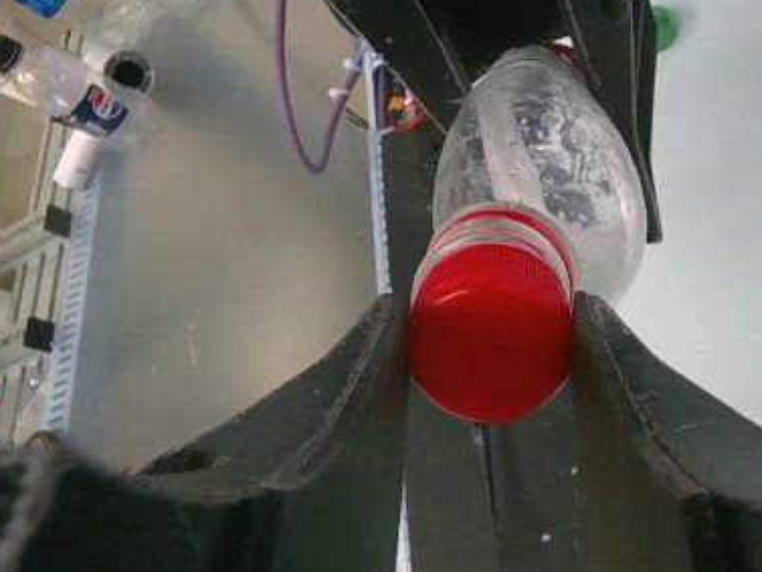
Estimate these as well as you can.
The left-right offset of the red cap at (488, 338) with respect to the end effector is 0.1 cm to the left.
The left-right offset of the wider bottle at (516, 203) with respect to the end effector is 0.5 cm to the right.
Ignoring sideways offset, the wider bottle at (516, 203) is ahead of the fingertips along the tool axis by 3.0 cm.
